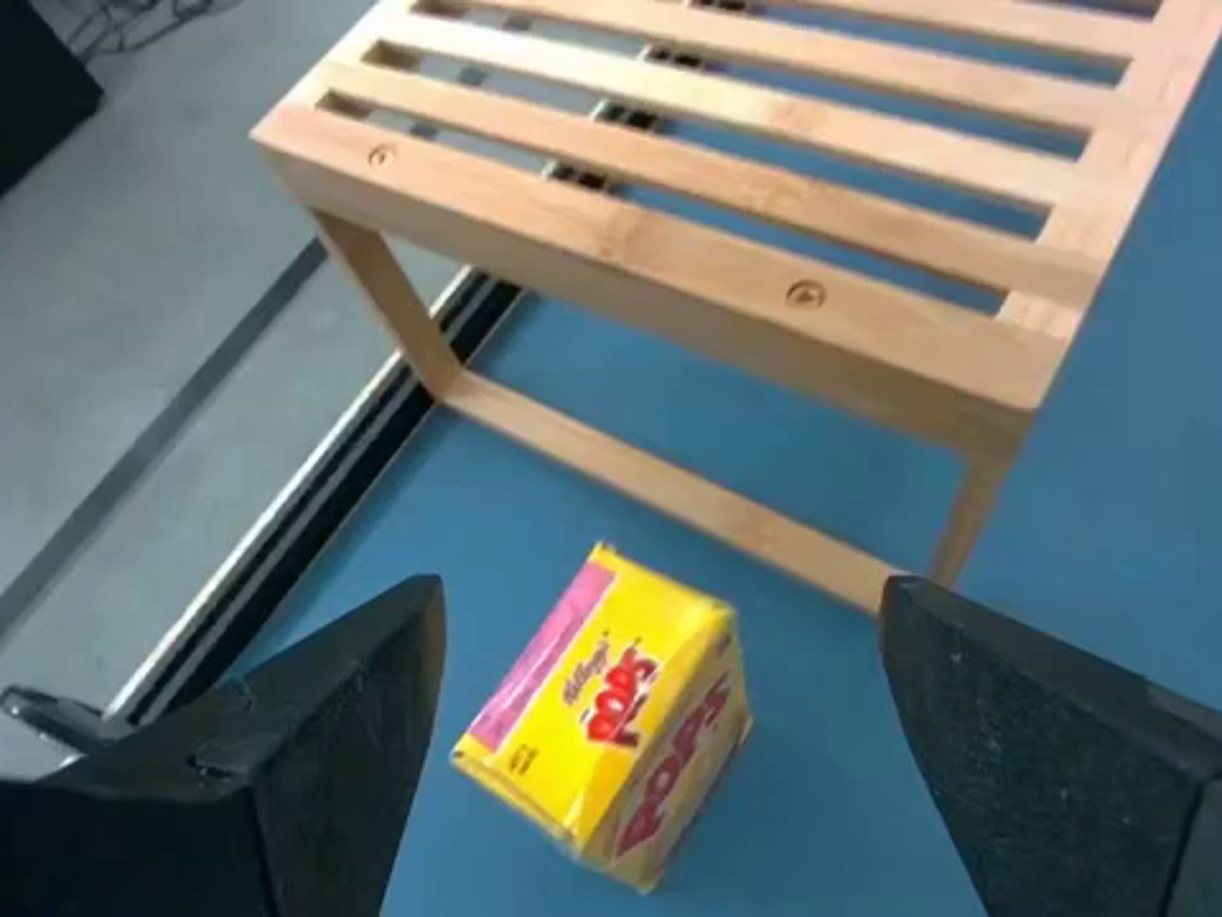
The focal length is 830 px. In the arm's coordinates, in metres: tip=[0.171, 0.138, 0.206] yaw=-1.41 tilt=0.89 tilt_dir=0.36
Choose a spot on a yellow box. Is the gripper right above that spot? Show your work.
Yellow box: pixel (609, 719)
Spot straight below the gripper: (763, 817)
Error right in the picture ≈ -0.028 m
Error up in the picture ≈ 0.008 m
Picture right, in the arm's axes = (cos(yaw), sin(yaw)) = (cos(-1.41), sin(-1.41)) = (0.160, -0.987)
Picture up, in the arm's axes = (-sin(yaw), cos(yaw)) = (0.987, 0.160)
Move = error right × picture right + error up × picture up = -0.028 × (0.160, -0.987) + 0.008 × (0.987, 0.160) = (0.003, 0.029) m
Target = tip + move = (0.171, 0.138) + (0.003, 0.029) = (0.174, 0.167) m
Distance to move = √(0.003² + 0.029²) = 0.029 m
Lined up (within 0.02 m)? 0.029 ≥ 0.02, so no
